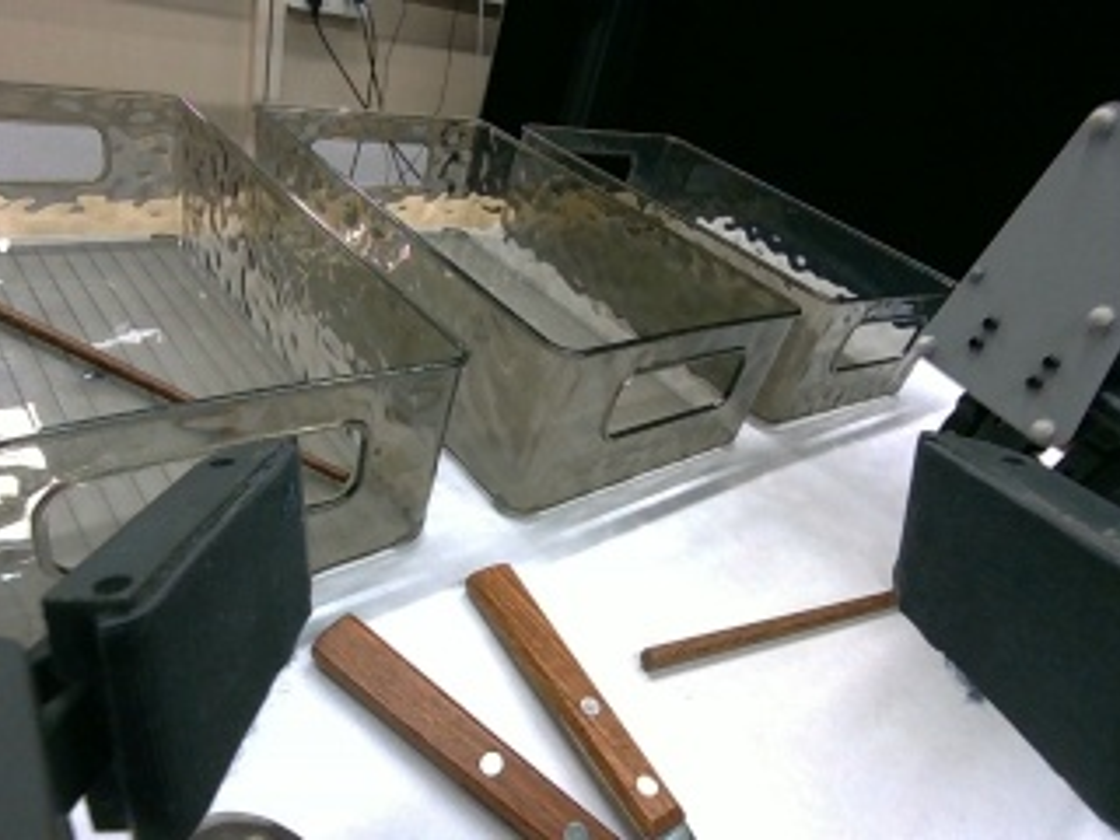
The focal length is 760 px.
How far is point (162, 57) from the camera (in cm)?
122.2
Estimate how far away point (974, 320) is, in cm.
24.2
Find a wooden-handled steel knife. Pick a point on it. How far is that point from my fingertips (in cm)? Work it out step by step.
Where the fingertips would meet: at (610, 471), depth: about 11.4 cm
Wooden-handled steel knife: at (358, 659), depth: about 21.4 cm
Ahead = object depth - fingertip depth = 21.4 - 11.4 = 10.0 cm
Right of the fingertips: about -6.2 cm
Down from the fingertips: about 6.0 cm
Total distance = sqrt(ahead^2 + right^2 + down^2) = sqrt(10.0^2 + (-6.2)^2 + 6.0^2) = 13.2 cm
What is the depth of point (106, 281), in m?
0.36
